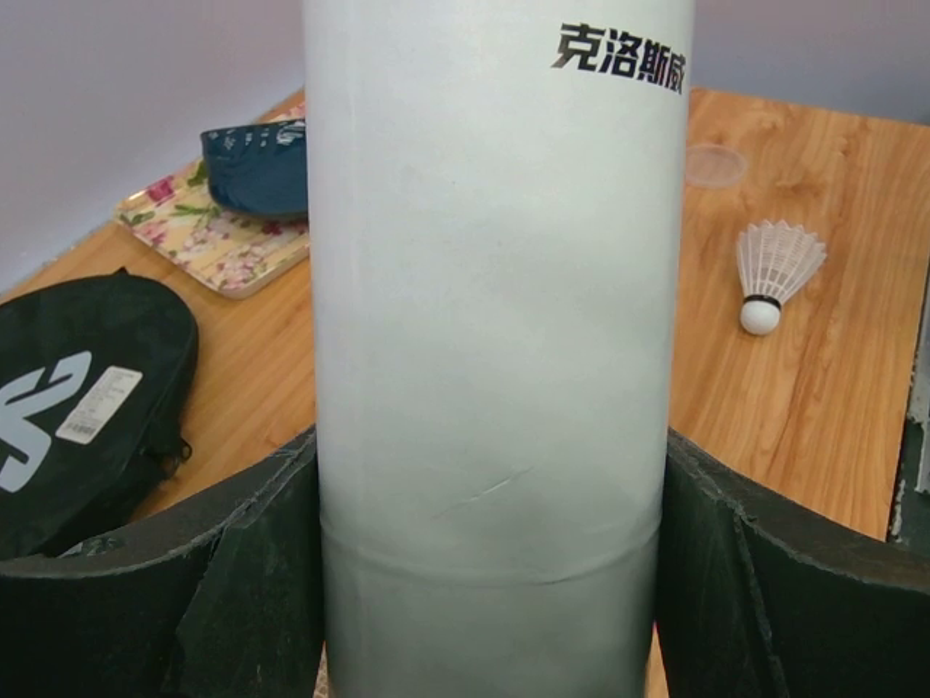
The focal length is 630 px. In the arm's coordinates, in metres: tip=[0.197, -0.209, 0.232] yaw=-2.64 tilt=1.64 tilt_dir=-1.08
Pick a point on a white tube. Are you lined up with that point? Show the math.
White tube: pixel (497, 291)
Going straight down, the gripper lands at: (541, 694)
Offset right in the image ≈ 0.007 m (as if seen from straight overhead; perspective puts the point's pixel left of the landing spot)
Offset up in the image ≈ -0.027 m (as if seen from straight overhead; perspective puts the point's pixel above the landing spot)
Image right, in the arm's axes = (cos(yaw), sin(yaw)) = (cos(-2.64), sin(-2.64)) = (-0.877, -0.481)
Image up, in the arm's axes = (-sin(yaw), cos(yaw)) = (0.481, -0.877)
Move = offset right · image right + offset up · image up = 0.007 · (-0.877, -0.481) + (-0.027) · (0.481, -0.877) = (-0.019, 0.020) m
New position = tip + move = (0.197, -0.209) + (-0.019, 0.020) = (0.178, -0.189) m
Length of the move = √((-0.019)² + 0.020²) = 0.028 m
Lined up (within 0.02 m)? 0.028 ≥ 0.02, so no
